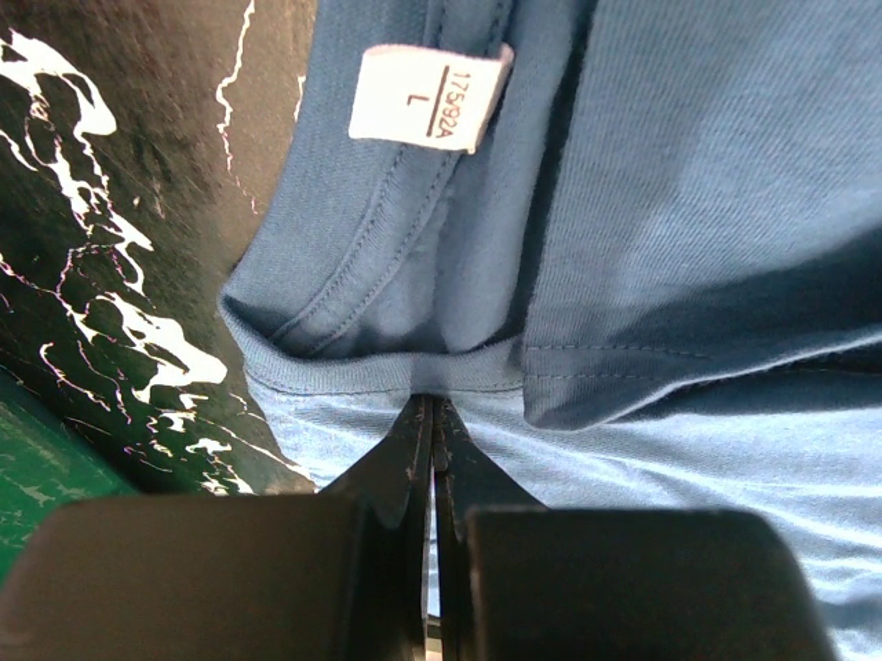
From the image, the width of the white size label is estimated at two centimetres.
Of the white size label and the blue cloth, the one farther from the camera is the blue cloth.
